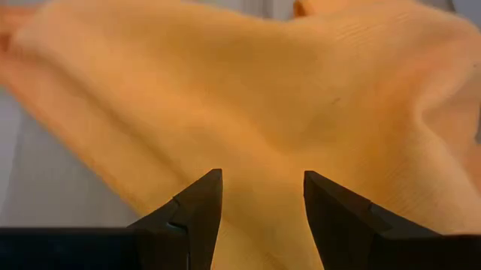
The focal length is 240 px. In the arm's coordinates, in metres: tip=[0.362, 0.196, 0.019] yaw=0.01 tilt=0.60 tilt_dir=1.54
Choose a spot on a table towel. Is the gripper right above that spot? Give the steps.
Table towel: pixel (255, 150)
Spot straight below the gripper: (263, 178)
Gap right in the image ≈ -0.004 m
Gap up in the image ≈ 0.014 m
Image right, in the arm's axes = (cos(yaw), sin(yaw)) = (cos(0.01), sin(0.01)) = (1.000, 0.010)
Image up, in the arm's axes = (-sin(yaw), cos(yaw)) = (-0.010, 1.000)
Move = gap right × image right + gap up × image up = -0.004 × (1.000, 0.010) + 0.014 × (-0.010, 1.000) = (-0.004, 0.014) m
Target = tip + move = (0.362, 0.196) + (-0.004, 0.014) = (0.358, 0.210) m
Distance to move = √((-0.004)² + 0.014²) = 0.015 m
Lined up (within 0.02 m)? 0.015 < 0.02, so yes
